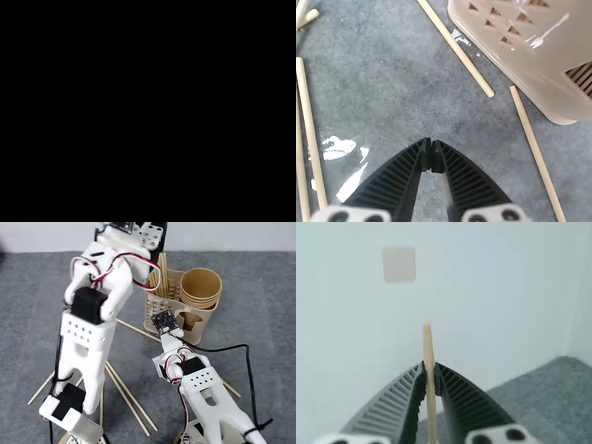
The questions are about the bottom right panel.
shallower of the spot at pixel column 540, row 293 and the spot at pixel column 362, row 289 = the spot at pixel column 362, row 289
nearer of the spot at pixel column 333, row 245 and the spot at pixel column 297, row 424 = the spot at pixel column 333, row 245
proximity winner the spot at pixel column 551, row 309 vs the spot at pixel column 499, row 435 = the spot at pixel column 499, row 435
the spot at pixel column 369, row 328 distance from viewpoint = 36.4cm
est. distance the spot at pixel column 551, row 309 to the spot at pixel column 540, row 293 = 7.9cm
